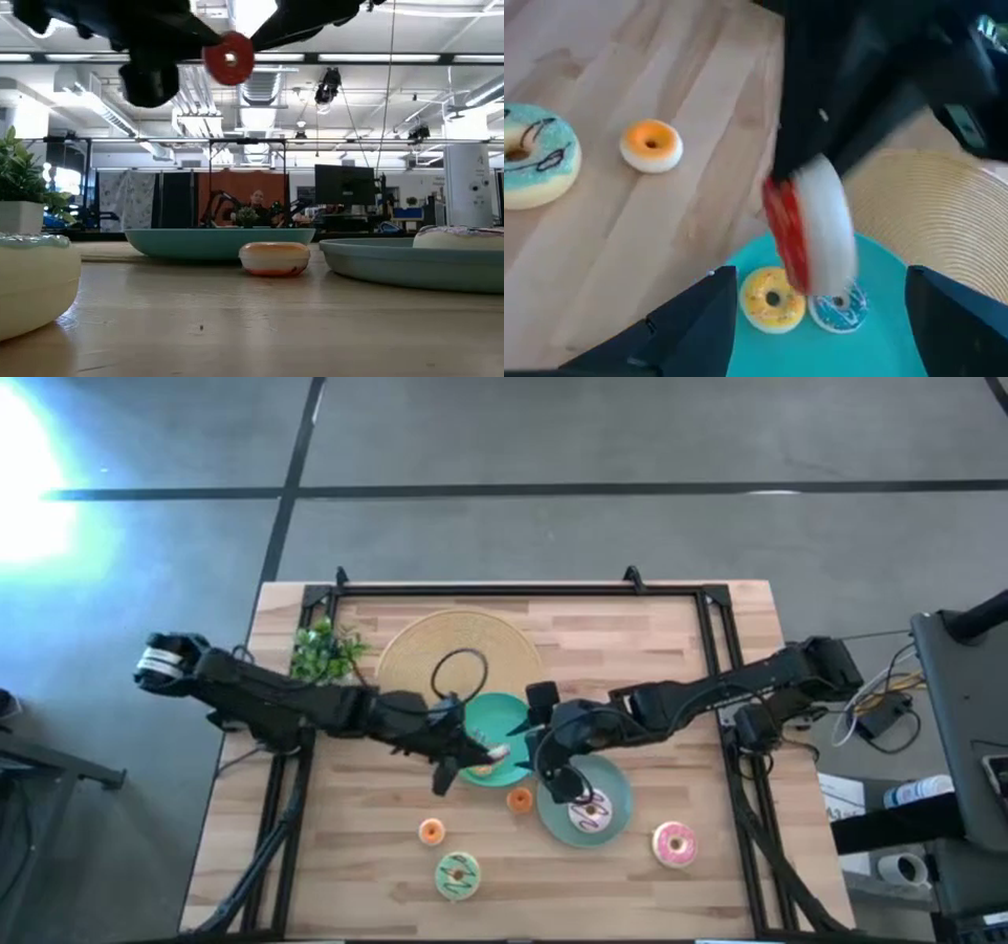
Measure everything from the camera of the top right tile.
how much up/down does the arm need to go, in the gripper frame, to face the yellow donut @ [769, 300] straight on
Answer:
down 100 millimetres
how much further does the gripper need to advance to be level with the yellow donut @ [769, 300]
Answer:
158 millimetres
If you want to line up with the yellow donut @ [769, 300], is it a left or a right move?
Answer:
left
